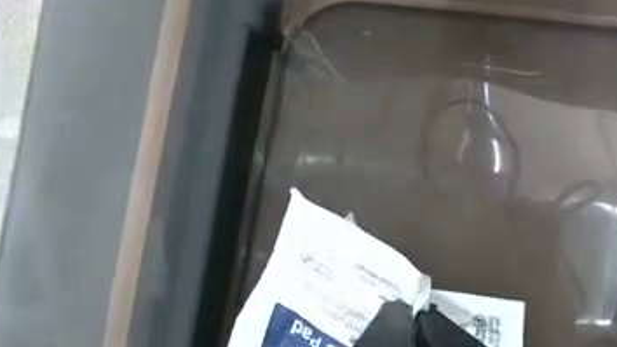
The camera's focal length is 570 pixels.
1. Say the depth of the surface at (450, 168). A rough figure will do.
162 millimetres
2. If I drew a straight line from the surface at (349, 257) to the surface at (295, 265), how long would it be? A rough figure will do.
17 millimetres
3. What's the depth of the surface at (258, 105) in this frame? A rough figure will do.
179 millimetres
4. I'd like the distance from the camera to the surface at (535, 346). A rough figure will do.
148 millimetres
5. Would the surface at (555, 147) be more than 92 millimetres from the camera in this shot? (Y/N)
Y
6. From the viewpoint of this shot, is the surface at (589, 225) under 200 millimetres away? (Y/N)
Y
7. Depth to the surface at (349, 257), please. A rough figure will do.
164 millimetres
